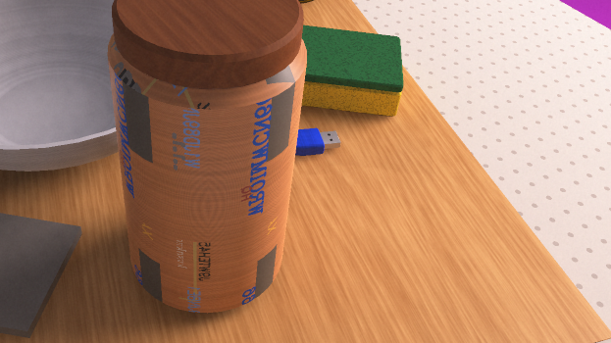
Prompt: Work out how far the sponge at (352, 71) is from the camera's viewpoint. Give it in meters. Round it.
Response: 0.46 m

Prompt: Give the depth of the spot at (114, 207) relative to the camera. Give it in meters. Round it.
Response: 0.38 m

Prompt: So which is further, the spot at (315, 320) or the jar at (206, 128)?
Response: The spot at (315, 320)

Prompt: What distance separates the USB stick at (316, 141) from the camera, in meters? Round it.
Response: 0.43 m

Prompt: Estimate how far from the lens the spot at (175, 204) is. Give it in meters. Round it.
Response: 0.28 m

